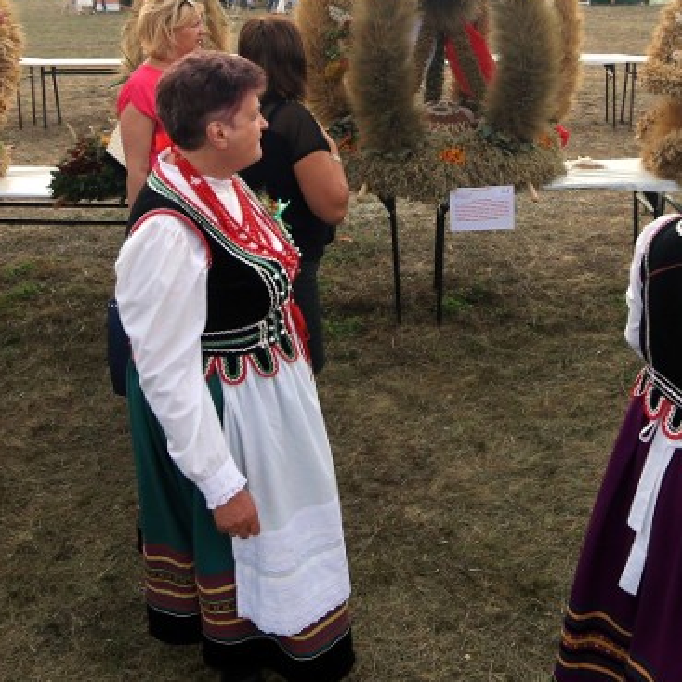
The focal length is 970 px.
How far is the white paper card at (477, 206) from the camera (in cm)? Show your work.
Edge pixels: (448, 209), (515, 209)
Real size ≈ 31.9 cm
Size in the image = 515 - 448 = 67 px
Depth = focal length × real size / size in the image = 970 × 31.9 / 67 = 461.8 cm
